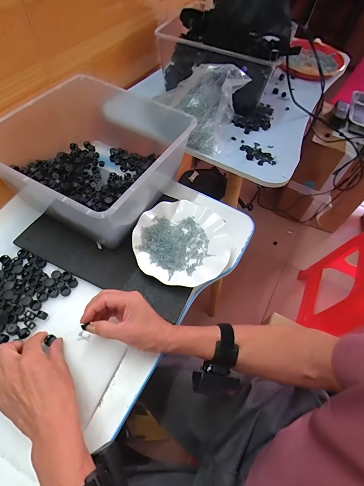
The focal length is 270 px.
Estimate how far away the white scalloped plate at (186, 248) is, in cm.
52.1
